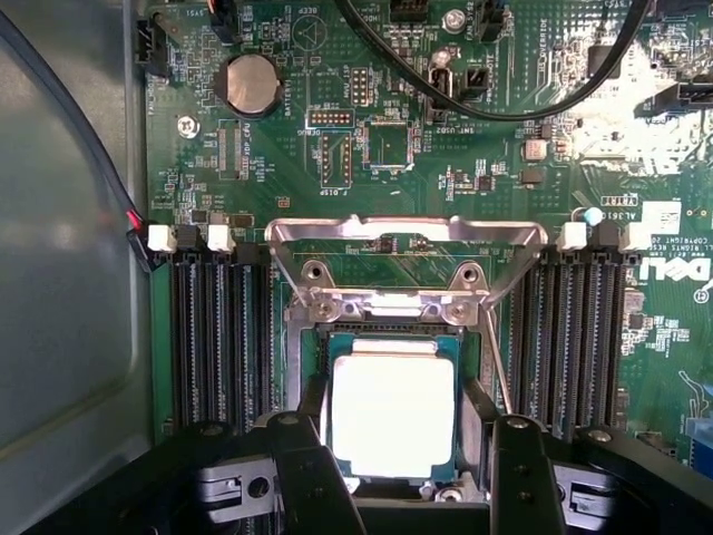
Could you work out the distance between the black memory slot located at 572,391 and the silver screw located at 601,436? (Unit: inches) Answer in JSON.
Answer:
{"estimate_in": 2.4}
